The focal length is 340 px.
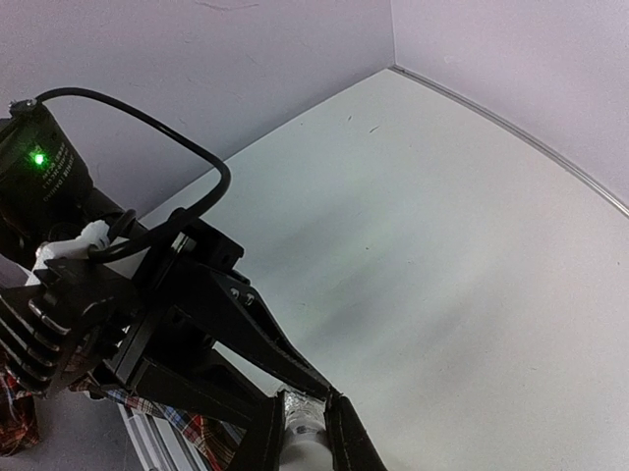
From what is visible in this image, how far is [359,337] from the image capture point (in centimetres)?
40.3

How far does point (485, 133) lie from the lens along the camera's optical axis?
55.2 cm

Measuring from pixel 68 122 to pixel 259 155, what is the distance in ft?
1.181

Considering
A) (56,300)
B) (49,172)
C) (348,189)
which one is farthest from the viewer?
(348,189)

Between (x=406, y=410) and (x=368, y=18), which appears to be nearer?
(x=406, y=410)

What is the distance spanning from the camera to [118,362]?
0.433 ft

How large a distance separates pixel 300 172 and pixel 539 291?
1.401 feet

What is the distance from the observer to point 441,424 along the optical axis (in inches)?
12.62

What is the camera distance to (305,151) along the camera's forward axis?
614mm

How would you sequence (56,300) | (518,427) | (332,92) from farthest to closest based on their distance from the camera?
(332,92)
(518,427)
(56,300)

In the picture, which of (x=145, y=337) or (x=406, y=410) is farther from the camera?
(x=406, y=410)

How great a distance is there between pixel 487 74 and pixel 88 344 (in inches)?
28.53

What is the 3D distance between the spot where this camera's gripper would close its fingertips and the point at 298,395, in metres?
0.042

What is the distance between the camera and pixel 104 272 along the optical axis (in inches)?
3.89

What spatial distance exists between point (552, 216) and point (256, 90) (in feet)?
1.894

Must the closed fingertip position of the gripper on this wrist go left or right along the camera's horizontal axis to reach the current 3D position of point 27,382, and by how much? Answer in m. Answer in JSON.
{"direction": "left", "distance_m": 0.074}

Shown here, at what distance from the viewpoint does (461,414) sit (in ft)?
1.053

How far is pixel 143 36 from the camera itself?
43.3cm

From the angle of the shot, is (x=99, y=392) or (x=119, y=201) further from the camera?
(x=119, y=201)

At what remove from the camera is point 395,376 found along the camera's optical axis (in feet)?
1.199

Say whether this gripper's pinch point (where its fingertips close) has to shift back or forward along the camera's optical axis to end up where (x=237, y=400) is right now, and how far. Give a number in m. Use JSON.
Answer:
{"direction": "forward", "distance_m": 0.044}

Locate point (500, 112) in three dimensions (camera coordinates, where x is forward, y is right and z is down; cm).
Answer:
(58.2, 39.4, -25.3)

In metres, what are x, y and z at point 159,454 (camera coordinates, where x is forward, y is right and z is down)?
(0.344, -0.190, 0.281)

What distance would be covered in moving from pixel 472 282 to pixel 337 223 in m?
0.214

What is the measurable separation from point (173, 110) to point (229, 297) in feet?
1.709

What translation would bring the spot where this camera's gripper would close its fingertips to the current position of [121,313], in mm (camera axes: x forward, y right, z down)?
(6, -64, -25)

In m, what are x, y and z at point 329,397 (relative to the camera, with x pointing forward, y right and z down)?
(0.133, 0.009, 0.069)
